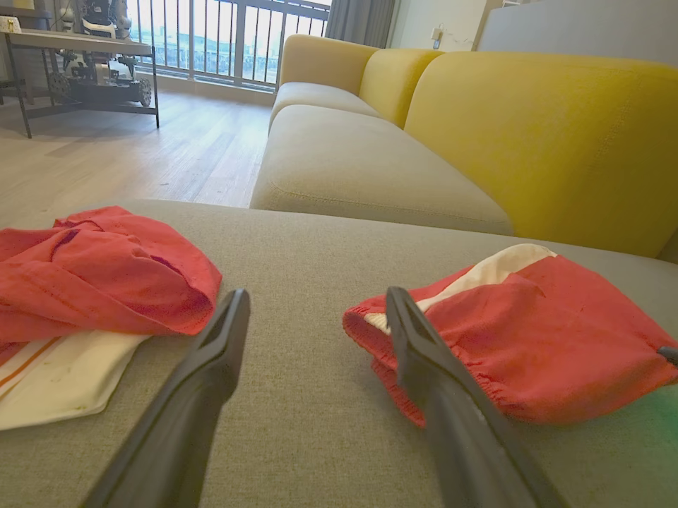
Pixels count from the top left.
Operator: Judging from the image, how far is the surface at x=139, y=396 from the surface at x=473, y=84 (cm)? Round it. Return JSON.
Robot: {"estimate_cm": 112}
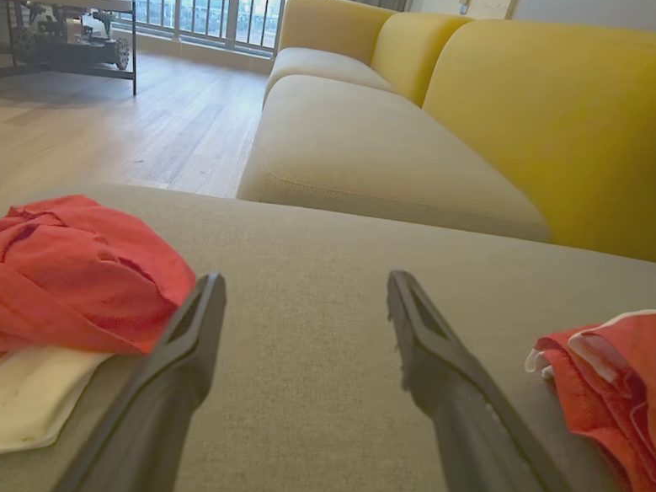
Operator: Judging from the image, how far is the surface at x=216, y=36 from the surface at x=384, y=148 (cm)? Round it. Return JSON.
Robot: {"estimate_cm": 258}
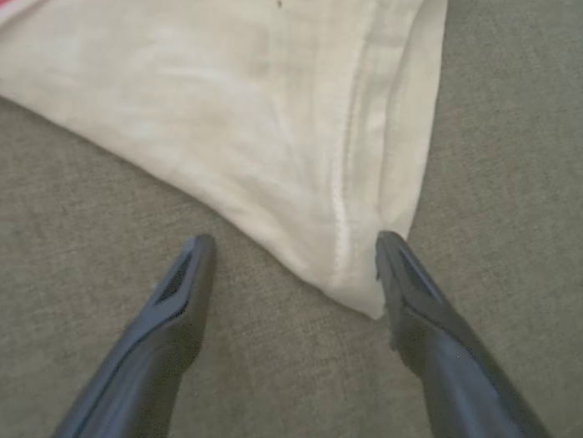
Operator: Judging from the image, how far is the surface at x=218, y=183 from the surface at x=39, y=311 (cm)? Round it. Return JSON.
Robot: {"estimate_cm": 5}
